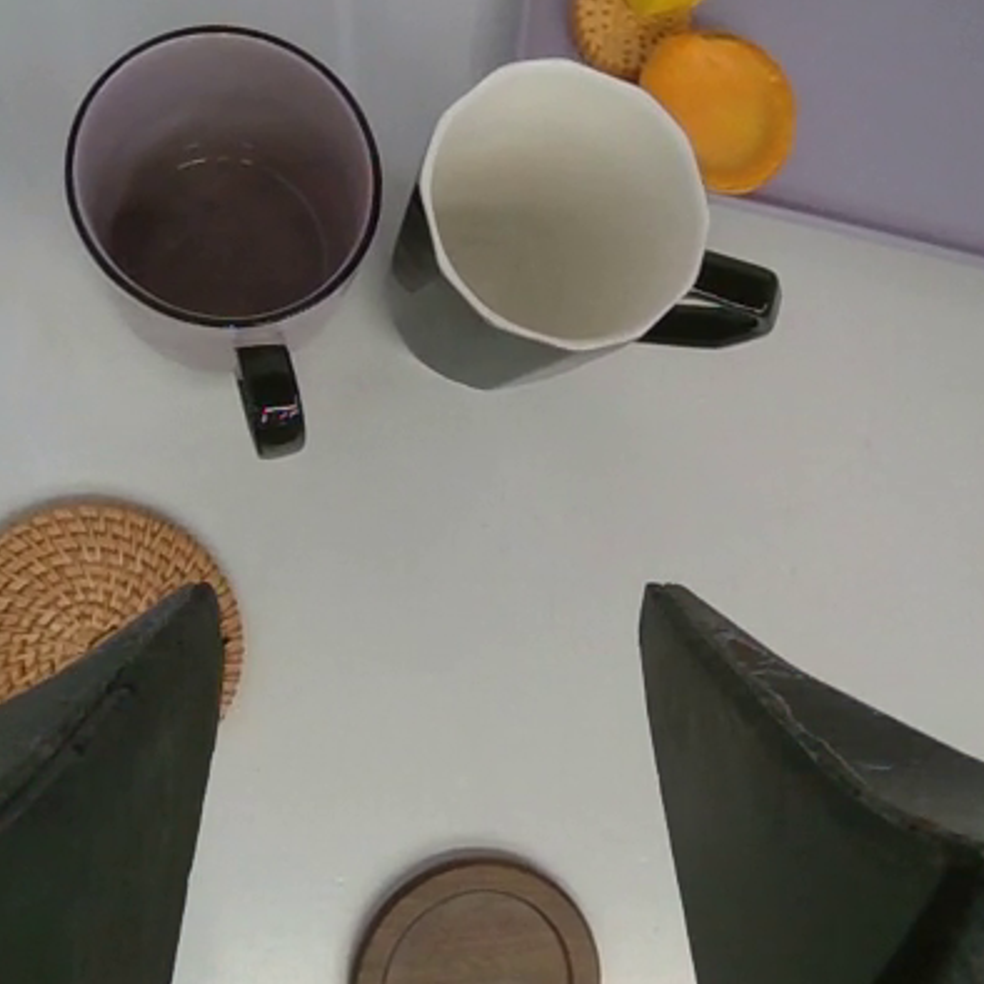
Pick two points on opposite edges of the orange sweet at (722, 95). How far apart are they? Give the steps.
Physical size ≈ 6.1 cm
Edge pixels: (684, 36), (773, 172)
Size in the image = √((773 - 684)² + (172 - 36)²) = 163 px
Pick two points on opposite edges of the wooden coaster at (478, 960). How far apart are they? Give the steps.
Physical size ≈ 8.7 cm
Edge pixels: (355, 966), (598, 966)
Size in the image = 598 - 355 = 243 px
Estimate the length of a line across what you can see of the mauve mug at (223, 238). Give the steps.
Physical size ≈ 9.1 cm
Edge pixels: (134, 324), (358, 110)
Size in the image = √((358 - 134)² + (324 - 110)²) = 310 px
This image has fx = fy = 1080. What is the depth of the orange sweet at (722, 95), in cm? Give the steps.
Depth = focal length · physical size / size in the image = 1080 · 6.1 / 163 = 40.4 cm
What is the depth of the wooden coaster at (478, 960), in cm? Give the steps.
Depth = focal length · physical size / size in the image = 1080 · 8.7 / 243 = 38.7 cm
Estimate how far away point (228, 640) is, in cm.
37.0
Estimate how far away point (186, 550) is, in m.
0.370
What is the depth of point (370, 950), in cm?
36.9
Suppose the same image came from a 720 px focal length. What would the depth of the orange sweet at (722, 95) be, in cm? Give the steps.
Depth = focal length · physical size / size in the image = 720 · 6.1 / 163 = 26.9 cm
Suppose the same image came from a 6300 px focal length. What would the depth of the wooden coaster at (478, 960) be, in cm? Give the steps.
Depth = focal length · physical size / size in the image = 6300 · 8.7 / 243 = 225.6 cm
